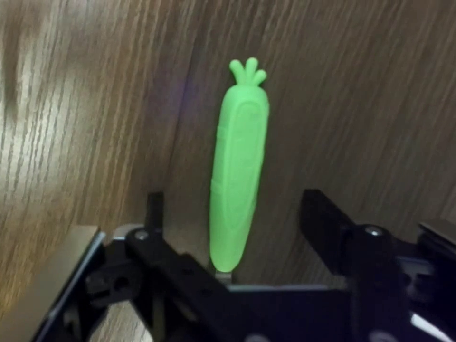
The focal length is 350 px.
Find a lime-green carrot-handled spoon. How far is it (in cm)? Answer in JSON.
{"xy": [245, 106], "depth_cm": 13.9}
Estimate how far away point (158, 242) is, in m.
0.113
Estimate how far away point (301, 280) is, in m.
0.177
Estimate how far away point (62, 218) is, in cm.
16.3
